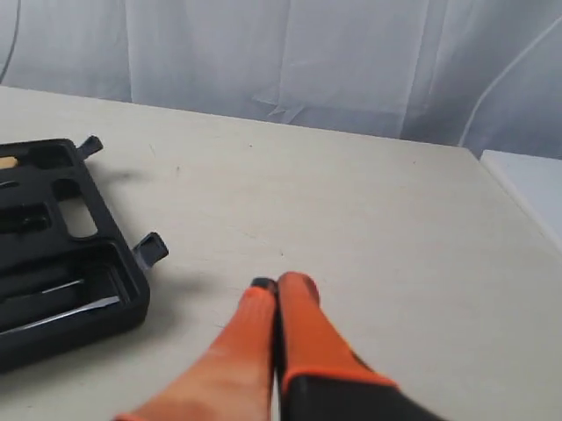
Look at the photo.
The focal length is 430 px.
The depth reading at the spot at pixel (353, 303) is 38 cm.
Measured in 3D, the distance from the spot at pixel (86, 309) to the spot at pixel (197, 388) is 28 cm.
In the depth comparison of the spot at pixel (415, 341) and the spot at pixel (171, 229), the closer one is the spot at pixel (415, 341).
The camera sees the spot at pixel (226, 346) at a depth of 8 cm.
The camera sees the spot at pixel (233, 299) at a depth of 37 cm.
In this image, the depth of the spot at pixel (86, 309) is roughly 31 cm.
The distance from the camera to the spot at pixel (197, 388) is 7 cm.
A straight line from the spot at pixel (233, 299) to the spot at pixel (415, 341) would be 15 cm long.
